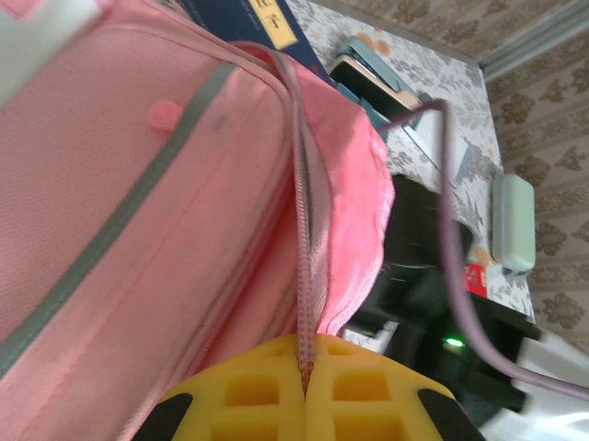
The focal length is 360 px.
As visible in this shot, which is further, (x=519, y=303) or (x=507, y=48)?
(x=507, y=48)

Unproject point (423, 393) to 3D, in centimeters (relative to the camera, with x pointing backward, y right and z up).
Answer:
(-6.3, 2.2, -3.1)

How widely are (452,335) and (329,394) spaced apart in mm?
183

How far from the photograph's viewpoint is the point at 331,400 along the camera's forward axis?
62 mm

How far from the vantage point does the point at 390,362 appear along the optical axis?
0.074 m

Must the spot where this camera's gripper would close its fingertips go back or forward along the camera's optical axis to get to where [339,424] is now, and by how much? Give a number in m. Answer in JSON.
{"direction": "back", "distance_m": 0.036}

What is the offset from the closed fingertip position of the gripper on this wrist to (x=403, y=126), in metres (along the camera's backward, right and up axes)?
(-0.479, 0.168, 0.186)

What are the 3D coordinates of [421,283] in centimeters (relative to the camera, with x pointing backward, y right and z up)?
(-18.4, 6.3, -3.2)

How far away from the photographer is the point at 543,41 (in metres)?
0.703

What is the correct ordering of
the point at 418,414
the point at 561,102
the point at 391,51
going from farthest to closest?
the point at 561,102, the point at 391,51, the point at 418,414

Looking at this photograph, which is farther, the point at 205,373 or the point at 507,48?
the point at 507,48

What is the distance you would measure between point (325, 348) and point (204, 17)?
0.434 meters

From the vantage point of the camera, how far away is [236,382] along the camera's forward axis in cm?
7.1

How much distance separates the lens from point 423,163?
23.03 inches

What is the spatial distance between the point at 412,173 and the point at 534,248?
274 millimetres

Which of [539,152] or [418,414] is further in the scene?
[539,152]

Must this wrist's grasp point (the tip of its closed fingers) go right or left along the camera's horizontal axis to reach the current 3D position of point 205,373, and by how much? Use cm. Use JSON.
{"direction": "left", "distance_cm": 2.0}

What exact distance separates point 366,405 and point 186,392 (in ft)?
0.106

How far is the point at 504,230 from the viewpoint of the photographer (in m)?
0.617

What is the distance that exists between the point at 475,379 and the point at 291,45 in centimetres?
40.6

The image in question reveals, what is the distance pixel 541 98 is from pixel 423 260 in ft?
2.454

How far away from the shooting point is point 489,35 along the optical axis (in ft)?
2.343

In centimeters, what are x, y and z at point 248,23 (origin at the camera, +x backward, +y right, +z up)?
(-42.6, -5.9, 23.7)

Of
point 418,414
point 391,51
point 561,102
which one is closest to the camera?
point 418,414

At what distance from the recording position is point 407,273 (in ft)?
0.582

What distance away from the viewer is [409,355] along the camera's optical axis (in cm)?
22.4

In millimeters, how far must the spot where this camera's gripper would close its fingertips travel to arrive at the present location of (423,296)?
119
